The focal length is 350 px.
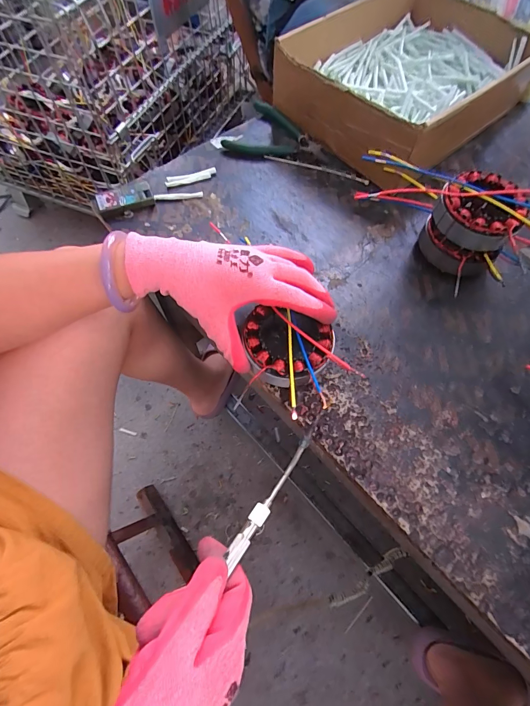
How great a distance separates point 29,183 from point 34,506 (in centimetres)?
110.6

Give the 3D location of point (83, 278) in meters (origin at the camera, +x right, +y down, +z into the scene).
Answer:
(-0.150, -0.062, 0.288)

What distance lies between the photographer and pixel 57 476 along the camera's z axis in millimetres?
353

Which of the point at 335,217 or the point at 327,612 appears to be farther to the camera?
the point at 327,612

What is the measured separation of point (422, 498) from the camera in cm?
30.3

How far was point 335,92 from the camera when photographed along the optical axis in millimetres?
424

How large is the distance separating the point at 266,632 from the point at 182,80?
4.553ft

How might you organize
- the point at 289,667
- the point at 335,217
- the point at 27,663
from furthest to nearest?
1. the point at 289,667
2. the point at 335,217
3. the point at 27,663

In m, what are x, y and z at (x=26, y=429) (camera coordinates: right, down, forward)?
(-0.230, 0.073, 0.335)

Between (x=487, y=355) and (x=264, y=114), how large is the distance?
0.45 meters

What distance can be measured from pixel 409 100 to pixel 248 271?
38.7cm

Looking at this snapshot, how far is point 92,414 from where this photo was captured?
1.232ft

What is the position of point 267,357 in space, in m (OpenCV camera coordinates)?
(0.003, 0.004, 0.320)

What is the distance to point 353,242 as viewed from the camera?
425 millimetres

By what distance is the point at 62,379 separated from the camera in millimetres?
342

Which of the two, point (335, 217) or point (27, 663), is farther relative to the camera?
point (335, 217)

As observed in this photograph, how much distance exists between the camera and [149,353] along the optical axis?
1.530 feet

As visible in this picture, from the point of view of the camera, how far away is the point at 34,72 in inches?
40.59

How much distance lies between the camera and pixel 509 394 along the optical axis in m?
0.35

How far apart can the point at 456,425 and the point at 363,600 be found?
0.59m

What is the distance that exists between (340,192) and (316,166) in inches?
2.10

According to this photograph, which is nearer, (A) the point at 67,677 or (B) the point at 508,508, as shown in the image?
(A) the point at 67,677

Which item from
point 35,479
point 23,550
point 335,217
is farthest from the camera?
point 335,217
